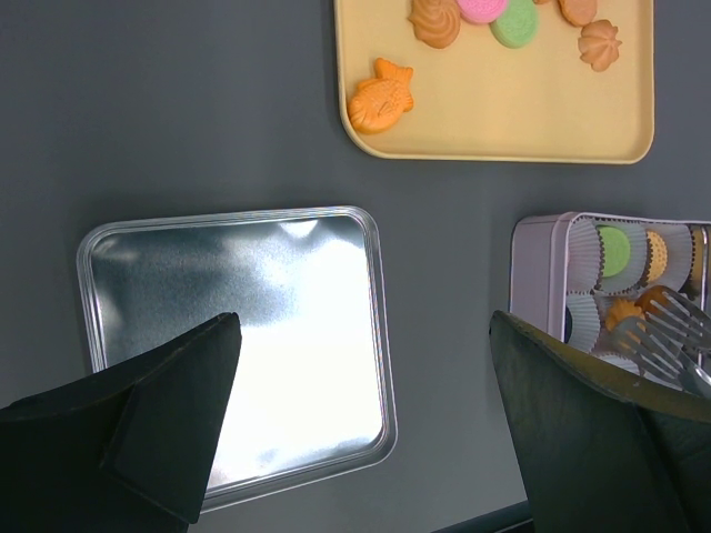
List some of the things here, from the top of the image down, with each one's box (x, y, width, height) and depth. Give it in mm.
1. yellow tray: [334, 0, 320, 163], 342 mm
2. green round cookie: [490, 0, 49, 49], 343 mm
3. brown swirl cookie: [409, 0, 52, 49], 313 mm
4. orange fish-shaped pastry: [348, 58, 66, 76], 293 mm
5. silver metal tray: [78, 207, 319, 305], 304 mm
6. pink plastic container: [509, 212, 202, 128], 331 mm
7. white paper baking cup: [567, 219, 35, 74], 355 mm
8. white paper baking cup: [595, 221, 53, 74], 377 mm
9. white paper baking cup: [645, 224, 48, 67], 400 mm
10. green round cookie: [598, 225, 33, 53], 373 mm
11. silver fork: [645, 286, 66, 82], 373 mm
12. white paper baking cup: [565, 294, 36, 59], 350 mm
13. white paper baking cup: [592, 295, 42, 61], 363 mm
14. silver fork: [611, 316, 100, 83], 369 mm

